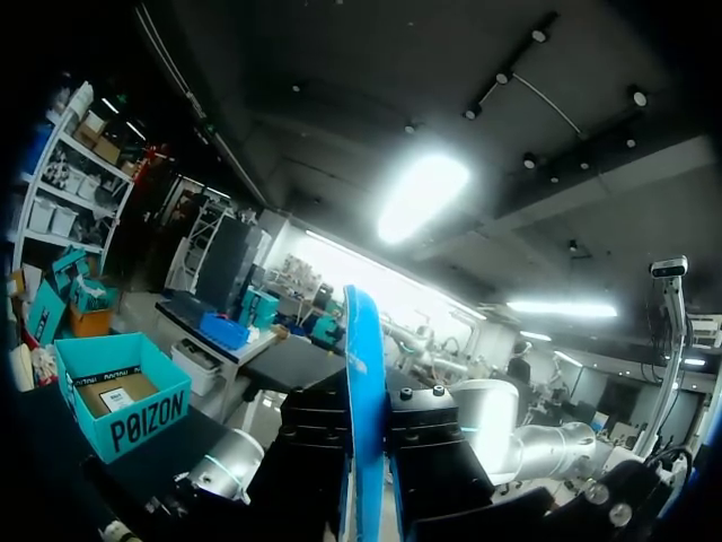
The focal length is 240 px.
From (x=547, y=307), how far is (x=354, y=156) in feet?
10.825

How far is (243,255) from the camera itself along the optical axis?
162.0 cm

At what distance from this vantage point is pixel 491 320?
4.616 meters

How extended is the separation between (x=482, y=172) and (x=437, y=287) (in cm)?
297.9

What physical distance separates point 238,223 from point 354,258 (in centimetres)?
320.6

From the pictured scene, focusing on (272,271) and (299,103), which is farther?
(272,271)

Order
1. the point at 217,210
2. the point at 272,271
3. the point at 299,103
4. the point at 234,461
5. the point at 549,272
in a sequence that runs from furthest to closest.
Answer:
the point at 272,271 → the point at 217,210 → the point at 549,272 → the point at 299,103 → the point at 234,461

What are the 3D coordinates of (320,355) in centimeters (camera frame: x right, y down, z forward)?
(-44.2, 70.3, 210.0)

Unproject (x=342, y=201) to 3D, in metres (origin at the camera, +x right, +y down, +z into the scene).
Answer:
(-0.436, -1.277, 3.782)

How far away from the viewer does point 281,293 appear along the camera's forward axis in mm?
4478

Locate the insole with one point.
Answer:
[363, 419]

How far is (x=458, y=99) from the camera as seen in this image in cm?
130.1

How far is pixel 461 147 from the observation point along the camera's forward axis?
1739 mm

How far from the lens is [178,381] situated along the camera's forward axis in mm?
503

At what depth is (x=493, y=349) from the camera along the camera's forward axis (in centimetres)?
449.8

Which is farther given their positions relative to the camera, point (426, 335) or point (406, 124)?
point (406, 124)

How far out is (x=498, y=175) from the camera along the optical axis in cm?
181.2

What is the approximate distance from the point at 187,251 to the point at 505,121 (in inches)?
172.52
